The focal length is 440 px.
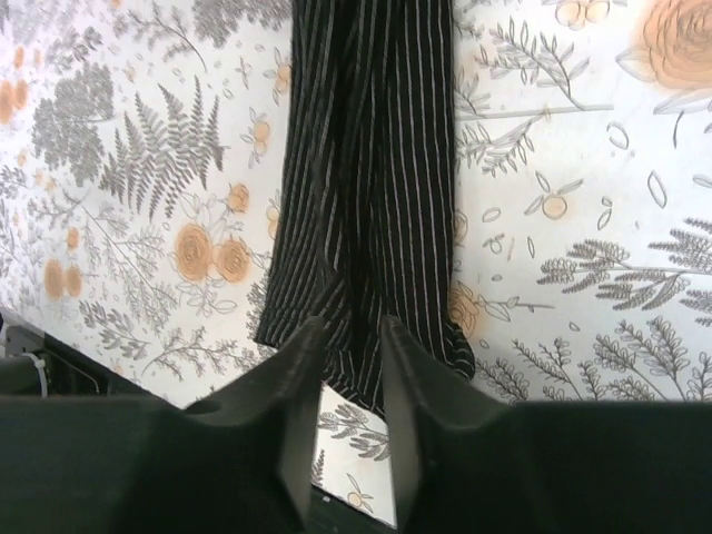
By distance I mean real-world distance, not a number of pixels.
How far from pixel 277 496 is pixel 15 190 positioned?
1.806 feet

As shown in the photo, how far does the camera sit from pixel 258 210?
0.872 ft

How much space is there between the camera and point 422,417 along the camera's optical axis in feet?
0.221

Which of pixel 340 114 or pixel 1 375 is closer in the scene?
pixel 340 114

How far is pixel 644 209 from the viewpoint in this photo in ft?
0.522

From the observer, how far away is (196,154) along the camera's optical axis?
0.974 feet

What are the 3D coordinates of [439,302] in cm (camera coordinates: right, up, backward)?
(3.8, -1.3, -19.7)

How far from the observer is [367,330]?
0.208 meters

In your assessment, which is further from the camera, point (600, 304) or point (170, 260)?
point (170, 260)

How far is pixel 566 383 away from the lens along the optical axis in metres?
0.175

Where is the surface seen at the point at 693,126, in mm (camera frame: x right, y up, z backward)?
(118, 51, -151)

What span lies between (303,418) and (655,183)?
5.95 inches

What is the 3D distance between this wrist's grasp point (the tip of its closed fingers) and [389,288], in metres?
0.058

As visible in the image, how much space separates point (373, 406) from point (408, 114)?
136 mm

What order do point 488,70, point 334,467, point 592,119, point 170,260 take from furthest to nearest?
point 170,260
point 334,467
point 488,70
point 592,119

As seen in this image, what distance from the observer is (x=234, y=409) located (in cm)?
7.3

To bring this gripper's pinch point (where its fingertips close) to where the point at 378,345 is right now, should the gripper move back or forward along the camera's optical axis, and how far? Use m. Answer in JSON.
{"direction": "forward", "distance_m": 0.058}

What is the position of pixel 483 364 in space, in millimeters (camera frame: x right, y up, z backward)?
(56, -41, -194)

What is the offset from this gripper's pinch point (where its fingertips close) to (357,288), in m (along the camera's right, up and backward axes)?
(0.002, 0.011, -0.057)

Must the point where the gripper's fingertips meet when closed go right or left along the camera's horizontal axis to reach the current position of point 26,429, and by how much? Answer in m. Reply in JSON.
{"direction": "left", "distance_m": 0.024}

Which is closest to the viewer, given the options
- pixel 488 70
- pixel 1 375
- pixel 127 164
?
pixel 488 70

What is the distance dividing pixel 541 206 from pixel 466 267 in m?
0.040

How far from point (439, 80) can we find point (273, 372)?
153 mm

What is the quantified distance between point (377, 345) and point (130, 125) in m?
0.275

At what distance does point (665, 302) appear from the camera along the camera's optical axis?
0.513ft

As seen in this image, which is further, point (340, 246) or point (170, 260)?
point (170, 260)

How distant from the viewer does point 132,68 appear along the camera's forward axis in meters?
0.337
